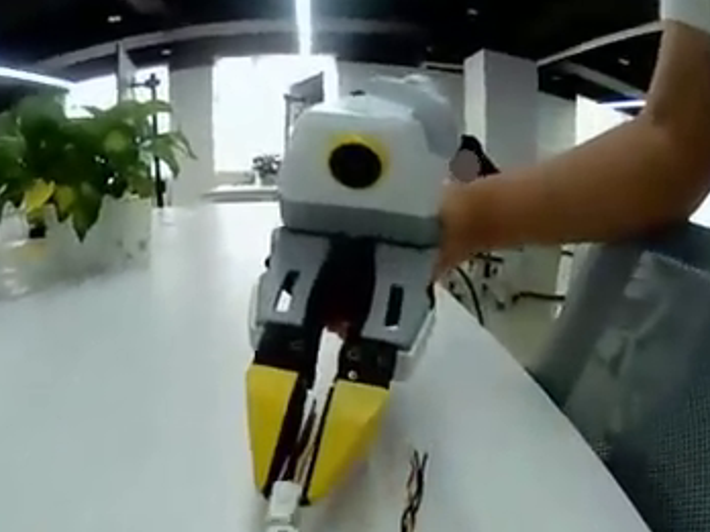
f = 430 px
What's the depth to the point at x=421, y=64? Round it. I'd say 567 cm.
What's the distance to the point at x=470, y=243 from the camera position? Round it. Roughly 30 cm.
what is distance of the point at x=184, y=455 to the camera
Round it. 21 cm from the camera.
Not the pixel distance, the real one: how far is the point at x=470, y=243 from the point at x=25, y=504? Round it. Somewhere around 32 cm.
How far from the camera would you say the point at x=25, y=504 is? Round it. 14 cm.
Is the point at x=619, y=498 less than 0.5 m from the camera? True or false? true
